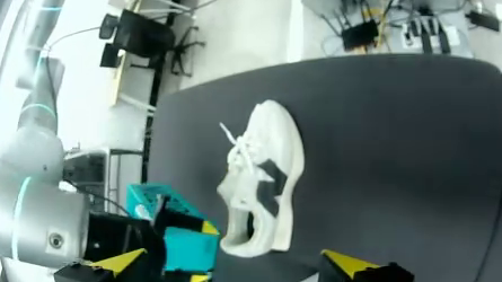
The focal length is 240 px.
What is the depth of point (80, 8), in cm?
224.5
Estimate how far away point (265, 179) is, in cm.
38.8
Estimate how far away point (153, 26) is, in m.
2.027
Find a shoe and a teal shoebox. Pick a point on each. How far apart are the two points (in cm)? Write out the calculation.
Shoe: at (265, 158), depth ≈ 39.7 cm
Teal shoebox: at (191, 248), depth ≈ 56.2 cm
Gap in the image plane ≈ 27.3 cm
Depth gap = 56.2 - 39.7 = 16.5 cm
Distance = sqrt(gap in the image plane^2 + depth gap^2) = sqrt(27.3^2 + 16.5^2) = 31.9 cm
